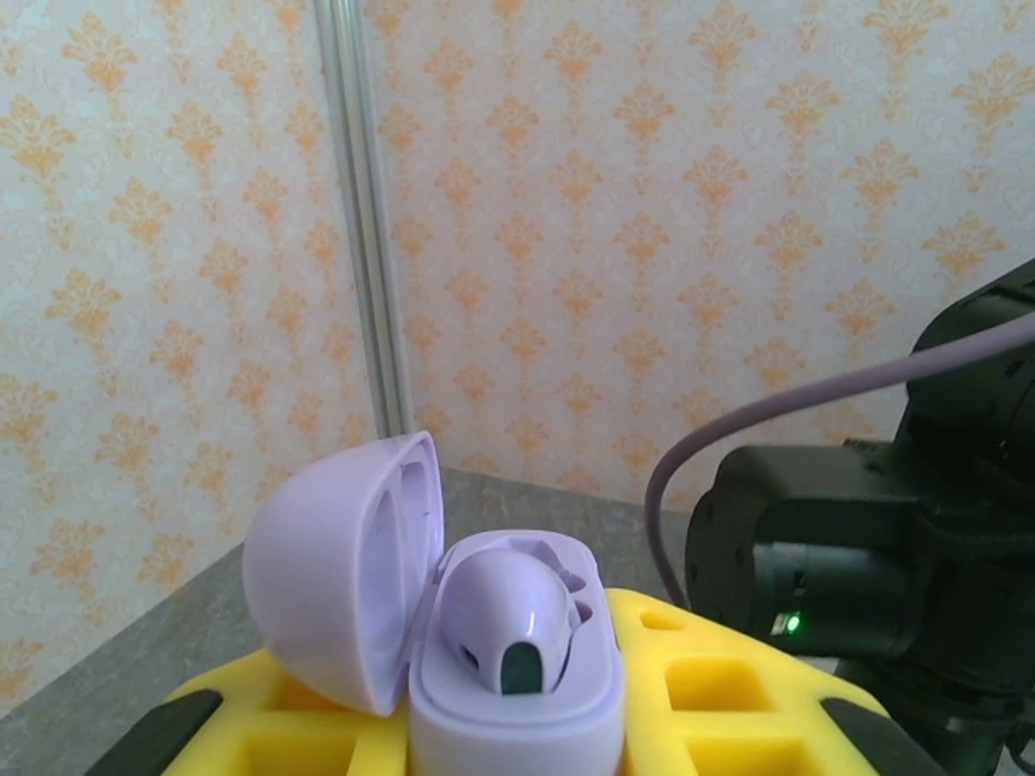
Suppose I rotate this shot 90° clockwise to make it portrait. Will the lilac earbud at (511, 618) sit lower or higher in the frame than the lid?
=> Lower
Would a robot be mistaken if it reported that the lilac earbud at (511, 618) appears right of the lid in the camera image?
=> No
